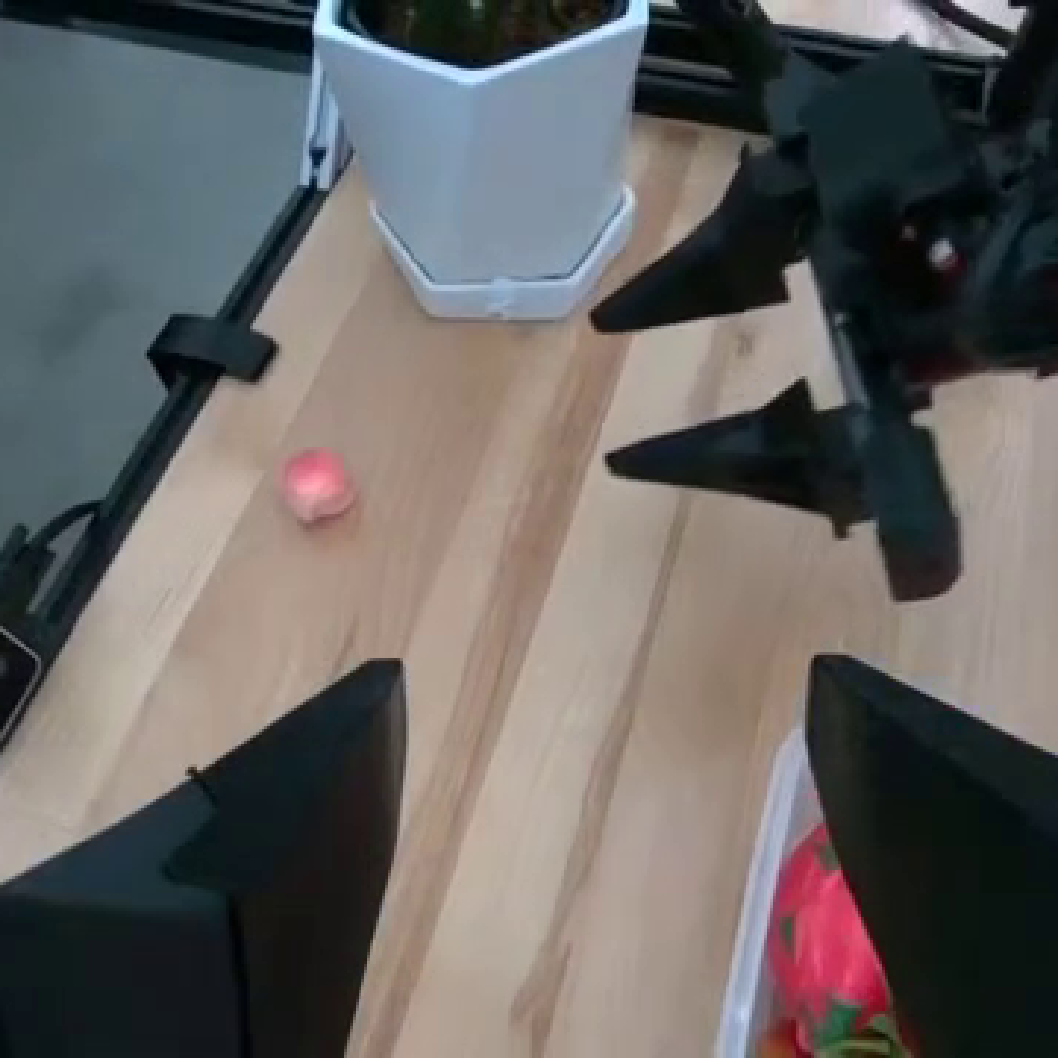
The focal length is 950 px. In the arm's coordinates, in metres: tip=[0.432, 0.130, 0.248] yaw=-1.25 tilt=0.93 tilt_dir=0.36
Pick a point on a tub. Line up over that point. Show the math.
Tub: pixel (806, 956)
Where the gripper would land: (584, 987)
Offset right in the image ≈ 0.066 m
Offset up in the image ≈ 0.003 m
Image right, in the arm's axes = (cos(yaw), sin(yaw)) = (cos(-1.25), sin(-1.25)) = (0.315, -0.949)
Image up, in the arm's axes = (-sin(yaw), cos(yaw)) = (0.949, 0.315)
Move = offset right · image right + offset up · image up = 0.066 · (0.315, -0.949) + 0.003 · (0.949, 0.315) = (0.024, -0.062) m
Target = tip + move = (0.432, 0.130) + (0.024, -0.062) = (0.456, 0.068) m
Distance to move = √(0.024² + (-0.062)²) = 0.066 m
Lined up before moving (within 0.02 m)? 0.066 ≥ 0.02, so no
